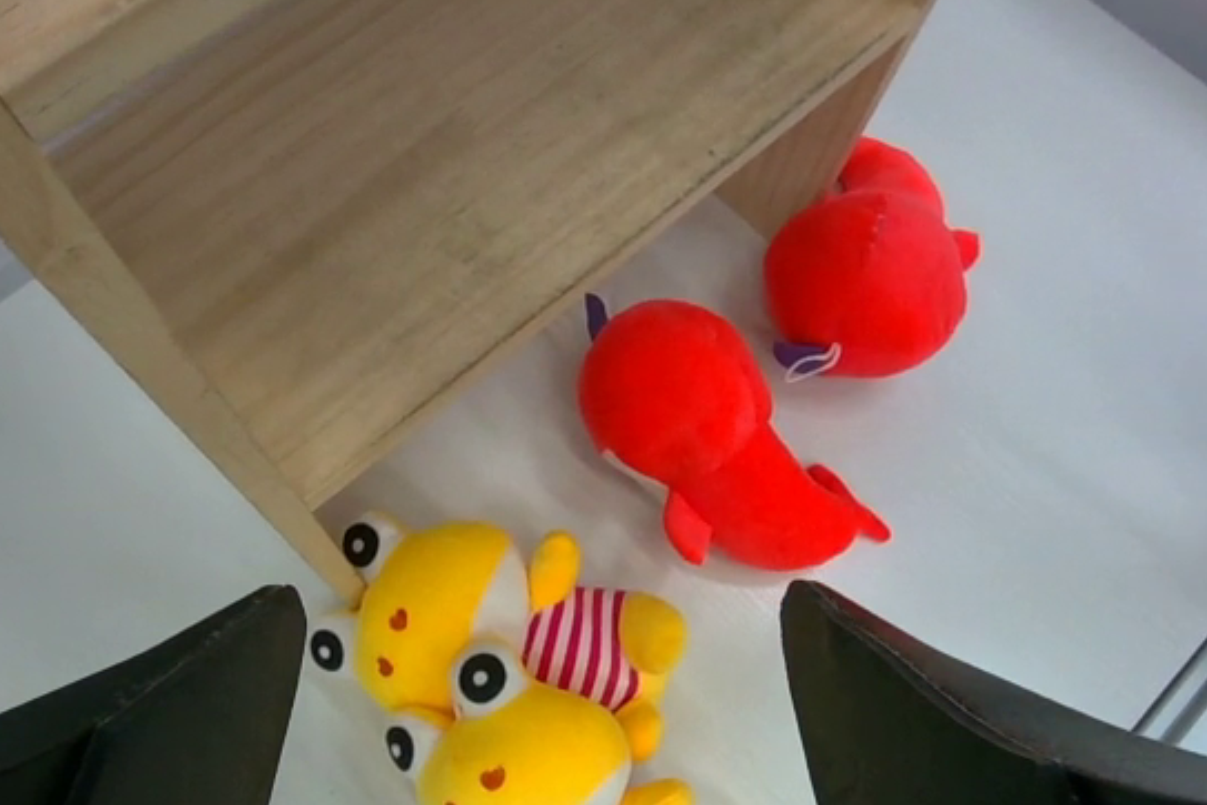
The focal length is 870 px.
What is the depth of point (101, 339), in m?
0.184
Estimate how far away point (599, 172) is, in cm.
37.8
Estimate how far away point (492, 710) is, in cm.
41.5
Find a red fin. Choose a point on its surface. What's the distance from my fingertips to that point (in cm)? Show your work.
Where the fingertips would meet: at (539, 607), depth ≈ 14.9 cm
Red fin: at (687, 532), depth ≈ 48.9 cm
Ahead = object depth − fingertip depth = 48.9 − 14.9 = 34.0 cm
Right of the fingertips ≈ 8.6 cm
Down from the fingertips ≈ 0.2 cm
Straight-line distance = √(ahead² + right² + down²) = √(34.0² + 8.6² + 0.2²) = 35.1 cm
